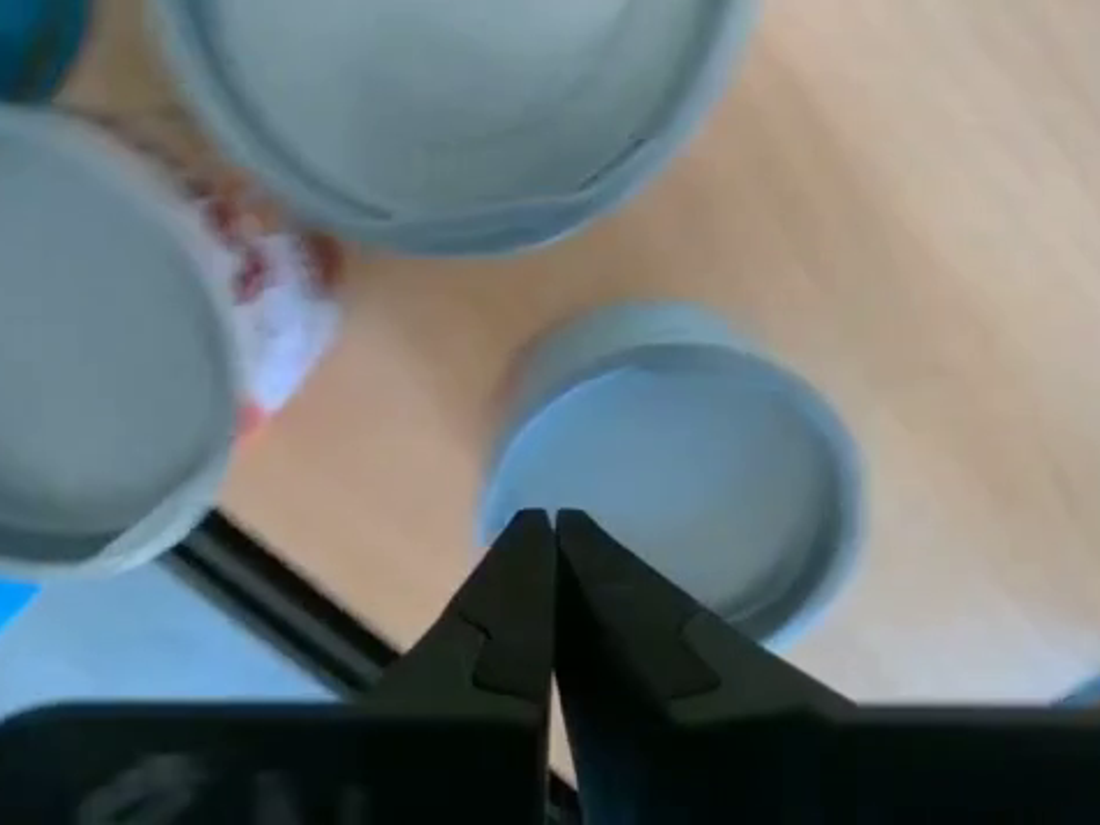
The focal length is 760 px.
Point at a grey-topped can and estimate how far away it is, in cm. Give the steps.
Position in the image: (672, 457)
Edges: (516, 394), (860, 525)
Size in pixels = √((860 − 516)² + (525 − 394)²) = 368 px
Physical size ≈ 7.6 cm
Distance from the camera = focal length × physical size / size in pixels = 760 × 7.6 / 368 = 15.7 cm
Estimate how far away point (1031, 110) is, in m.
0.131
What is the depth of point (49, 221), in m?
0.093
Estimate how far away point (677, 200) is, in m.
0.142
